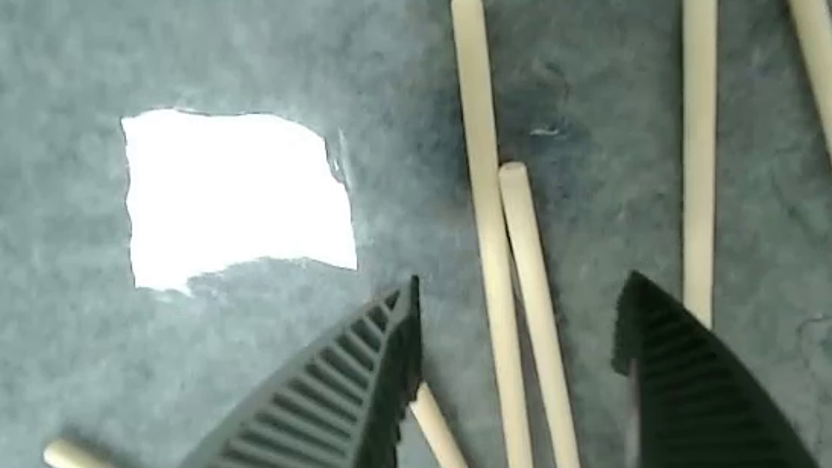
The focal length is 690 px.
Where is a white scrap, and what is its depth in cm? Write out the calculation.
Location: (234, 196)
Endpoints: (126, 205), (347, 189)
Size in the image = sqrt((347 - 126)^2 + (205 - 189)^2) = 222 px
Physical size: about 4.4 cm
Depth = focal length * physical size / size in the image = 690 * 4.4 / 222 = 13.7 cm
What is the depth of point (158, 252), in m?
0.14
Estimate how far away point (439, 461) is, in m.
0.16
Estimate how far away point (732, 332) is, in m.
0.15
